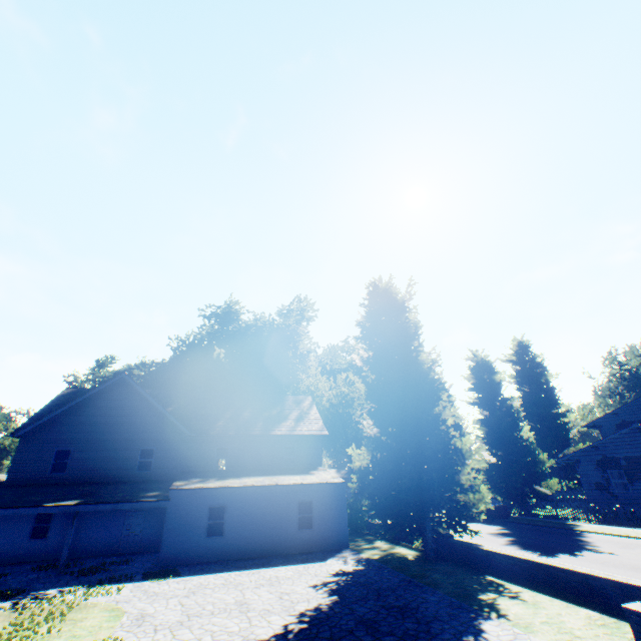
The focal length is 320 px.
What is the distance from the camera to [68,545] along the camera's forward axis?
15.9m

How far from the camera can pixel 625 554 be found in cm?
1478

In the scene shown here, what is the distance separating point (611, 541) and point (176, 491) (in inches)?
945

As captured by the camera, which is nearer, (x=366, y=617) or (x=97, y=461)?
(x=366, y=617)

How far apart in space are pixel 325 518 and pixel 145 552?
37.0ft

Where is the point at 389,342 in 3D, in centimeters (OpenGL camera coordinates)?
(413, -130, -1931)

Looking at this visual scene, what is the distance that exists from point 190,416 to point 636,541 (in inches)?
1141

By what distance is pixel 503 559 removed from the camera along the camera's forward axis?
12.5 meters

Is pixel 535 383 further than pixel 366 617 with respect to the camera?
Yes

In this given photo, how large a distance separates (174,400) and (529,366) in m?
55.8

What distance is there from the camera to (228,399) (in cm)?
2920

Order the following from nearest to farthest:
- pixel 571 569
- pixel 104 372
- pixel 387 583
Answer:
pixel 571 569, pixel 387 583, pixel 104 372

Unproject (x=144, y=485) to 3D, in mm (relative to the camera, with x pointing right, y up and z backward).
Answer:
(-11046, -10354, -20141)

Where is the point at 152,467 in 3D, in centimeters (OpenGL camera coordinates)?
(-1150, -1006, -2197)

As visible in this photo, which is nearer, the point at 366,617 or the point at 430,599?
the point at 366,617

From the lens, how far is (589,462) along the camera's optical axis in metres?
27.2

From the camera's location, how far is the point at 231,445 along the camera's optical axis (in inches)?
942

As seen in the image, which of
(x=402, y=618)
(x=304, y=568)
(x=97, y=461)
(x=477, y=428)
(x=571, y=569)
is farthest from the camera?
(x=477, y=428)

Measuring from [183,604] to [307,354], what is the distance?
29.6 m

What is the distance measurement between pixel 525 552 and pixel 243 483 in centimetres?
1517

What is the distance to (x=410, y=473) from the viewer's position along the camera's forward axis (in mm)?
15406

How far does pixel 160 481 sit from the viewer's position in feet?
69.9

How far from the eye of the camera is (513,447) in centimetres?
3041
